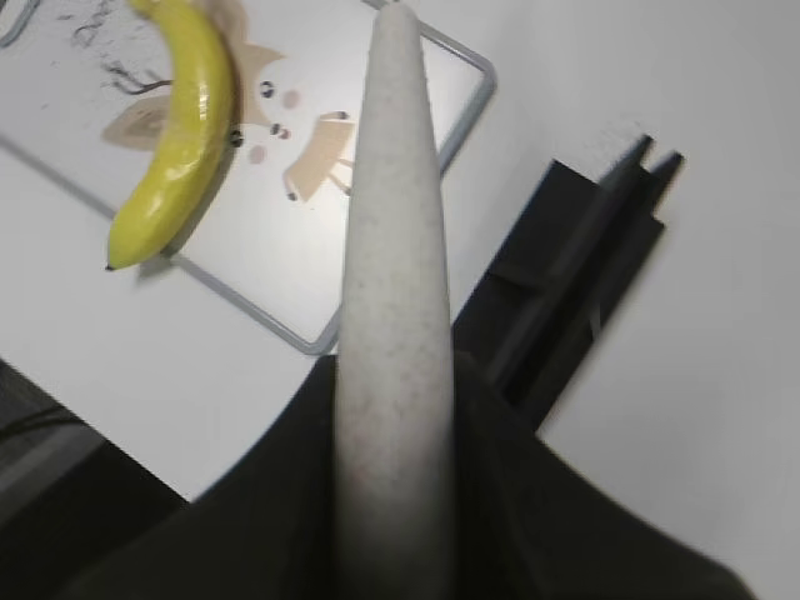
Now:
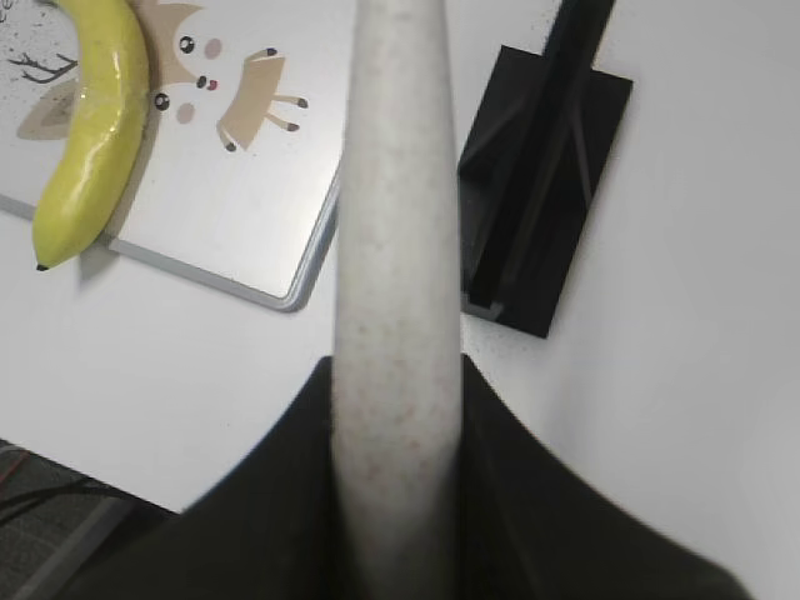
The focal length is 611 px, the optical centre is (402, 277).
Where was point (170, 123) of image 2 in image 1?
[242, 160]
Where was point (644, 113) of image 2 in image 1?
[667, 252]
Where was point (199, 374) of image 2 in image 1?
[229, 388]
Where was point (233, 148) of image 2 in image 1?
[294, 197]
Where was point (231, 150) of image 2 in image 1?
[292, 199]
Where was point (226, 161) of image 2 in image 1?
[286, 209]
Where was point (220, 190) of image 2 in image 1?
[275, 234]
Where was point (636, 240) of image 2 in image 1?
[630, 364]
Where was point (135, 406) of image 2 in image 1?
[170, 403]
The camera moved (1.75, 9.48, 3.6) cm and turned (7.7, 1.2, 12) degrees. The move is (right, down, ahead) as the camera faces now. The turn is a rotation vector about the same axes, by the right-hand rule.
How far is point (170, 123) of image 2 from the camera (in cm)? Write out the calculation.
In image 1: (242, 160)
Lens distortion: small
Corrected for the turn = (242, 160) rotated by (-7.7, -1.2, -12) degrees = (218, 279)
Disparity in y = 279 - 123 = 156 px
Pixels from centre = 279 - 277 = 2 px
Depth = (focal length * move down - pixels from centre * move ahead) / disparity = (611 * 9.48 - 2 * 3.6) / 156 = (5792.28 - 7.2) / 156 = 5785.08 / 156 = 37.1 cm
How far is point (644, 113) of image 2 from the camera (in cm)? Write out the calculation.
In image 1: (667, 252)
Lens distortion: small
Corrected for the turn = (667, 252) rotated by (-7.7, -1.2, -12) degrees = (649, 281)
Disparity in y = 281 - 113 = 168 px
Pixels from centre = 281 - 277 = 4 px
Depth = (focal length * move down - pixels from centre * move ahead) / disparity = (611 * 9.48 - 4 * 3.6) / 168 = (5792.28 - 14.4) / 168 = 5777.88 / 168 = 34.4 cm
